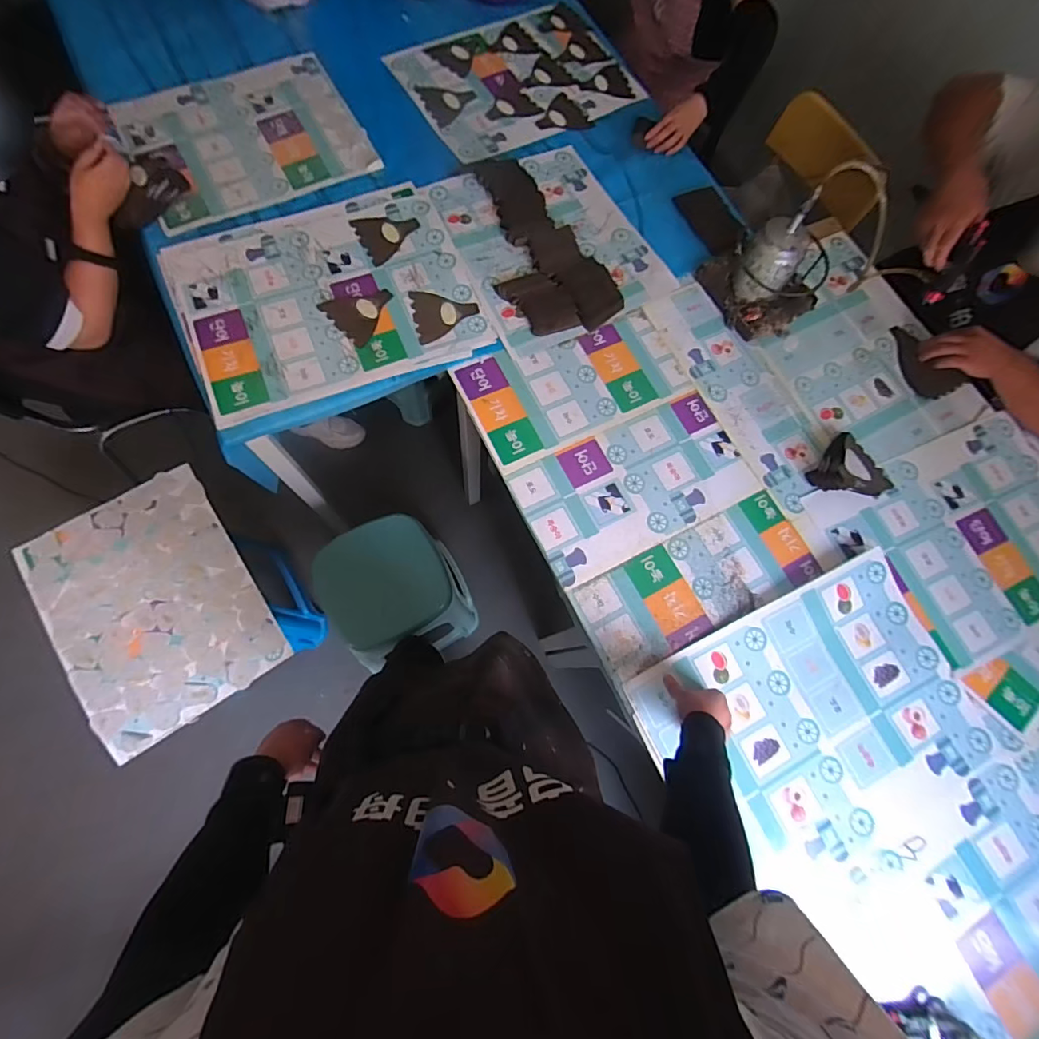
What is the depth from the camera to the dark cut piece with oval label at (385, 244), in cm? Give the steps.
Edge pixels: (349, 225), (420, 225)
Actual span across the line of sight ≈ 14.5 cm
Apparent span = 420 − 349 = 71 px
Focal length ≈ 490 px
Depth = focal length × actual span / apparent span = 490 × 14.5 / 71 = 100.1 cm
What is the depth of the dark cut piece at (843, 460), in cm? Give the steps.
Edge pixels: (832, 438), (881, 494)
Actual span across the line of sight ≈ 14.0 cm
Apparent span = √((881 − 832)² + (494 − 438)²) = 74 px
Depth = focal length × actual span / apparent span = 490 × 14.0 / 74 = 92.7 cm
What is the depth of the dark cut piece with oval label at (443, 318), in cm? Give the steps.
Edge pixels: (412, 312), (479, 312)
Actual span across the line of sight ≈ 13.2 cm
Apparent span = 479 − 412 = 67 px
Depth = focal length × actual span / apparent span = 490 × 13.2 / 67 = 96.5 cm
